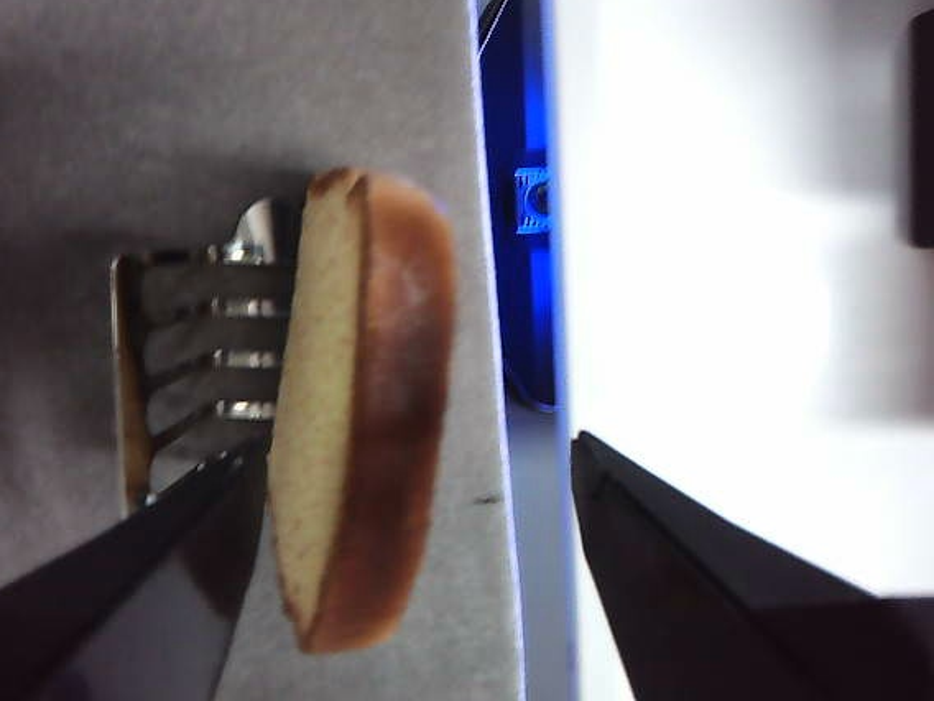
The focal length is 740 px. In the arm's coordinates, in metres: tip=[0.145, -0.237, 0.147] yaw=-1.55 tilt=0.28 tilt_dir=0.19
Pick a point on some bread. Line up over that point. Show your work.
Bread: at (367, 407)
Spot straight below the gripper: (422, 443)
Error right in the picture: about -0.011 m
Error up in the picture: about 0.007 m
Picture right, in the arm's axes = (cos(yaw), sin(yaw)) = (cos(-1.55), sin(-1.55)) = (0.021, -1.000)
Picture up, in the arm's axes = (-sin(yaw), cos(yaw)) = (1.000, 0.021)
Move = error right * picture right + error up * picture up = -0.011 * (0.021, -1.000) + 0.007 * (1.000, 0.021) = (0.007, 0.011) m
Target = tip + move = (0.145, -0.237) + (0.007, 0.011) = (0.152, -0.226) m
Length of the move = sqrt(0.007^2 + 0.011^2) = 0.013 m
Already lined up (within 0.02 m)? 0.013 < 0.02, so yes
